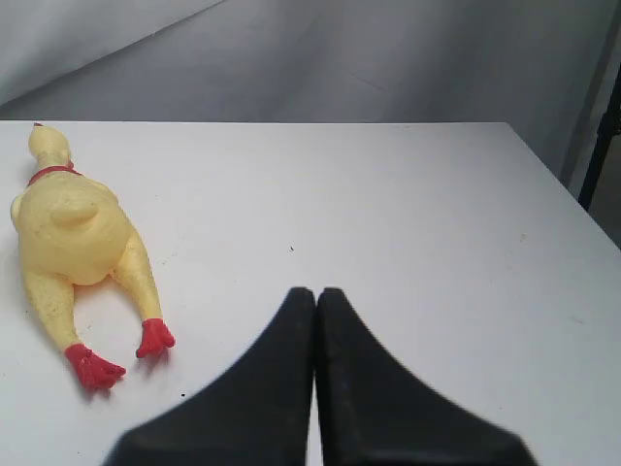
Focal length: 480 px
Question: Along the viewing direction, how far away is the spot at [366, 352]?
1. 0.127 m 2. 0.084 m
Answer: 2

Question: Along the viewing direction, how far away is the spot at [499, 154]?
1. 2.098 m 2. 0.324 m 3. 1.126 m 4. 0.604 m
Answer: 4

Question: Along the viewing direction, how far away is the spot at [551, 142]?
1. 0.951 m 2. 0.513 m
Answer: 1

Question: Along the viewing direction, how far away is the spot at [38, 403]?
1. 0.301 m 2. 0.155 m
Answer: 1

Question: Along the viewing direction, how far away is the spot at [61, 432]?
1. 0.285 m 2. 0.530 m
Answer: 1

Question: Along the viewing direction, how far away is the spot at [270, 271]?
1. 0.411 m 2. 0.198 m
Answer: 1

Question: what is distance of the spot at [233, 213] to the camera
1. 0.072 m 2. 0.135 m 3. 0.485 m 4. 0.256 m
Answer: 3

